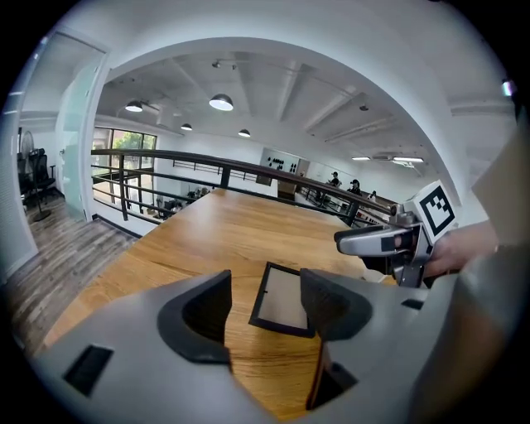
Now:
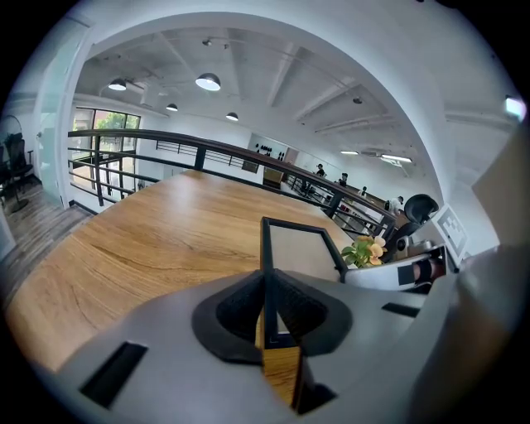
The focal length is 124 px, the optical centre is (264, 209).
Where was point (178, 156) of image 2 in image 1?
[194, 173]
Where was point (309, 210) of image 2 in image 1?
[330, 221]
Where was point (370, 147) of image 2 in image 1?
[381, 151]
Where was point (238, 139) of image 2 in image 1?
[251, 154]
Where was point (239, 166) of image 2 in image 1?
[253, 179]
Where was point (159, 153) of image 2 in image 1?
[176, 170]
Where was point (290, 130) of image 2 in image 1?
[300, 142]
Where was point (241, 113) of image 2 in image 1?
[252, 129]
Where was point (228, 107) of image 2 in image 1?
[240, 124]
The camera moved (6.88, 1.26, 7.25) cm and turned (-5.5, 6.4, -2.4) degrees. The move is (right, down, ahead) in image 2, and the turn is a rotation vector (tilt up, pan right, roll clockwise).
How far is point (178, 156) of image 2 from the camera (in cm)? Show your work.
In image 1: (194, 173)
Lens distortion: too large to triangulate
Estimated depth: about 470.3 cm
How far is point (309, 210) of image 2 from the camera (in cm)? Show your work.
In image 1: (330, 221)
Lens distortion: small
Corrected for the turn = (330, 221) rotated by (5.5, -6.4, 2.4) degrees = (313, 211)
Shift in x = 313 - 309 = 4 px, too small to triangulate
Estimated depth: about 78.8 cm
